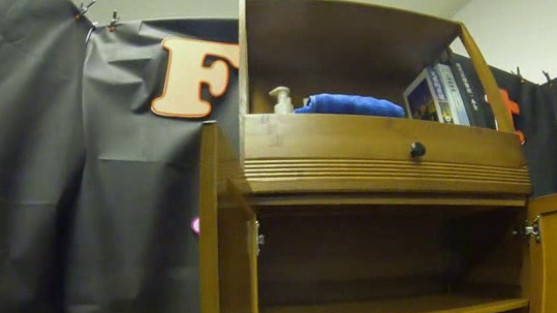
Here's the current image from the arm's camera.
Looking through the camera, pixel column 501, row 71 is about 118.9 centimetres away.
The scene depth at pixel column 83, row 44 is 80.1 centimetres.
A straight line from pixel column 218, row 67 to pixel column 83, row 44 would be 41.7 centimetres long.
